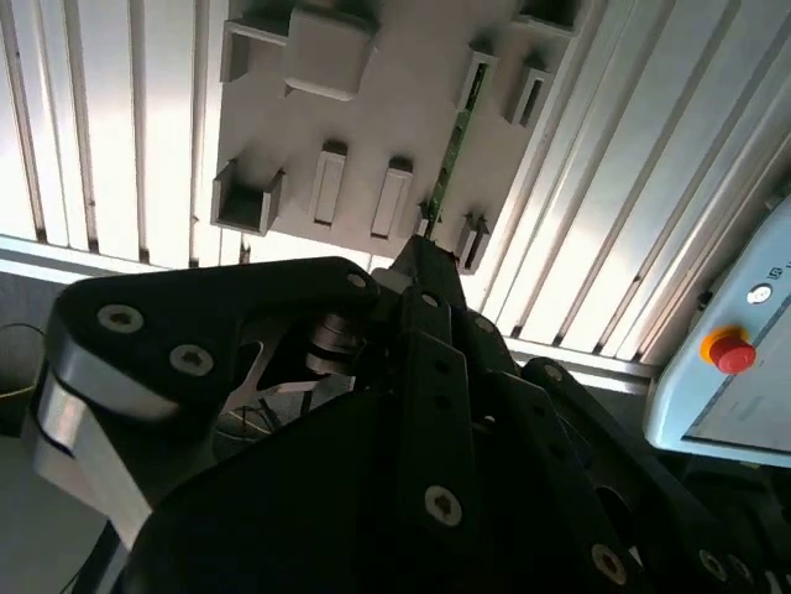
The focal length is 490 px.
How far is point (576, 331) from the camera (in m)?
0.431
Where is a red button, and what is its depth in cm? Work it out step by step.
Location: (732, 353)
Opposite edges: (715, 343), (748, 366)
Apparent span = sqrt((748 - 715)^2 + (366 - 343)^2) = 40 px
Physical span ≈ 2.9 cm
Depth = focal length * physical span / apparent span = 490 * 2.9 / 40 = 35.5 cm
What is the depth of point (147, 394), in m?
0.068
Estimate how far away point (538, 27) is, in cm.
26.7
